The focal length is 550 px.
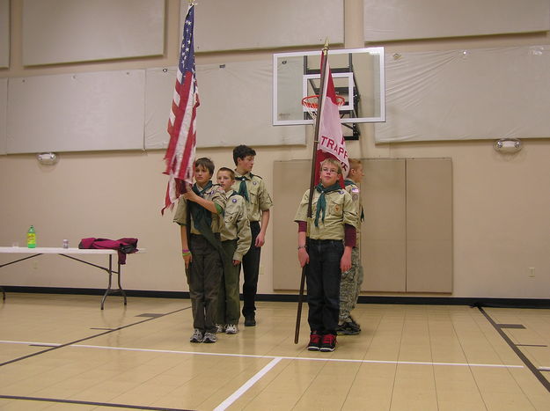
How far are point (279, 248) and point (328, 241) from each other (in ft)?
10.8

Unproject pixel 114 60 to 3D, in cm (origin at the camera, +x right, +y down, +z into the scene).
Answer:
(-236, -214, 809)

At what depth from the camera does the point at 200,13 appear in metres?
7.75

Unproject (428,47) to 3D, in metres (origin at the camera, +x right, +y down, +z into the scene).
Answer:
(1.99, -2.05, 7.12)

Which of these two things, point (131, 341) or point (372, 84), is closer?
point (131, 341)

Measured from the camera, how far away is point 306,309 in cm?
655

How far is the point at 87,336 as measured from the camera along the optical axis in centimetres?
466

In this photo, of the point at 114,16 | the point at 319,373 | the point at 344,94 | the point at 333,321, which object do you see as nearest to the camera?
the point at 319,373

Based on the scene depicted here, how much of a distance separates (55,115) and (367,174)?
4.70 metres

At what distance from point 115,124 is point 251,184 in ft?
11.8

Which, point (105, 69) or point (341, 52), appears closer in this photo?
point (341, 52)

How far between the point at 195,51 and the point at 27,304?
4027 millimetres

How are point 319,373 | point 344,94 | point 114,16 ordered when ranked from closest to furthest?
point 319,373 < point 344,94 < point 114,16

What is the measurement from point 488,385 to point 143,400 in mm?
1910

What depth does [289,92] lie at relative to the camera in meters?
6.74

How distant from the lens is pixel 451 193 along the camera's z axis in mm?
6898

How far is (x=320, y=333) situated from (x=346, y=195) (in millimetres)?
1039

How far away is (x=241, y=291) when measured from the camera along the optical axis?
7.50 meters

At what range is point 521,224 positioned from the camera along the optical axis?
6785 mm

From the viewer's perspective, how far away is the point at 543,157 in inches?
267

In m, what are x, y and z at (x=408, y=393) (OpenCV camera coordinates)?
(0.72, 1.01, 2.95)

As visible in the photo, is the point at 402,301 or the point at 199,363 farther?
the point at 402,301

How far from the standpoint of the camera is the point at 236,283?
475 centimetres
